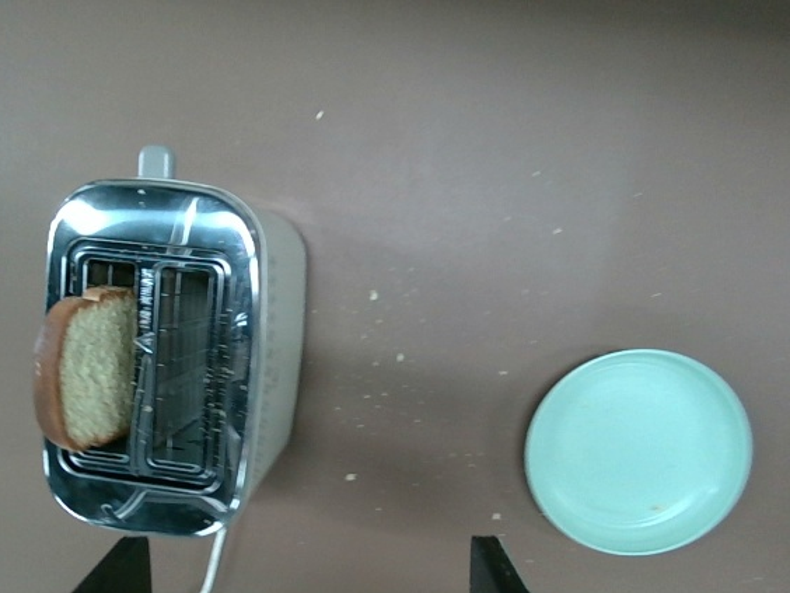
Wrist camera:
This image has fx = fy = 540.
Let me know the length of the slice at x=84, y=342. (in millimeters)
106 mm.
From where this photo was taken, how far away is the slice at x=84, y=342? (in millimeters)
344 mm.
